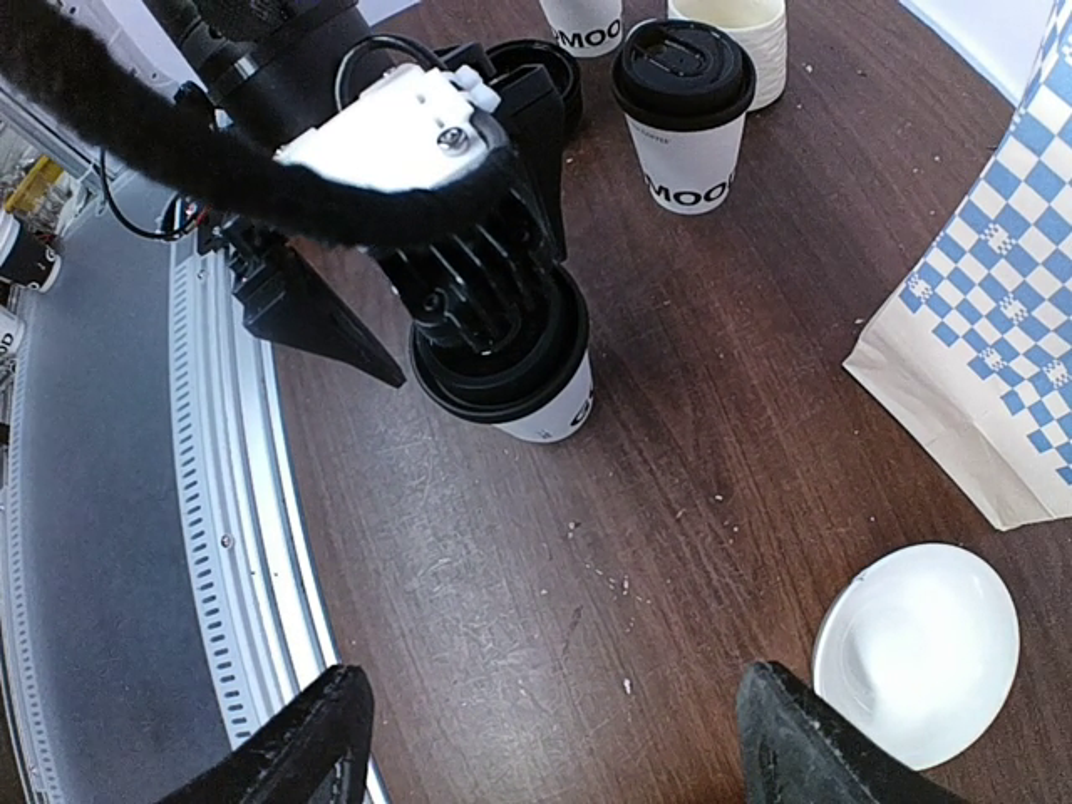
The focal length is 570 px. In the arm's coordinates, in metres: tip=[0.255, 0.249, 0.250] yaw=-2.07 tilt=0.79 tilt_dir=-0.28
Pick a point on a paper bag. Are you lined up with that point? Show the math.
Paper bag: pixel (965, 352)
Going straight down, the gripper lands at: (640, 627)
Offset right in the picture ≈ 0.168 m
Offset up in the picture ≈ 0.109 m
Picture right, in the arm's axes = (cos(yaw), sin(yaw)) = (cos(-2.07), sin(-2.07)) = (-0.479, -0.878)
Picture up, in the arm's axes = (-sin(yaw), cos(yaw)) = (0.878, -0.479)
Move = offset right × picture right + offset up × picture up = 0.168 × (-0.479, -0.878) + 0.109 × (0.878, -0.479) = (0.015, -0.200) m
New position = tip + move = (0.255, 0.249) + (0.015, -0.200) = (0.270, 0.049) m
Distance to move = √(0.015² + (-0.200)²) = 0.201 m
Lined up (within 0.02 m)? 0.201 ≥ 0.02, so no
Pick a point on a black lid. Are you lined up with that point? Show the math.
Black lid: pixel (682, 76)
Going straight down, the gripper lands at: (640, 627)
Offset right in the picture ≈ 0.056 m
Offset up in the picture ≈ 0.286 m
Picture right, in the arm's axes = (cos(yaw), sin(yaw)) = (cos(-2.07), sin(-2.07)) = (-0.479, -0.878)
Picture up, in the arm's axes = (-sin(yaw), cos(yaw)) = (0.878, -0.479)
Move = offset right × picture right + offset up × picture up = 0.056 × (-0.479, -0.878) + 0.286 × (0.878, -0.479) = (0.224, -0.186) m
New position = tip + move = (0.255, 0.249) + (0.224, -0.186) = (0.479, 0.063) m
Distance to move = √(0.224² + (-0.186)²) = 0.291 m
Lined up (within 0.02 m)? 0.291 ≥ 0.02, so no
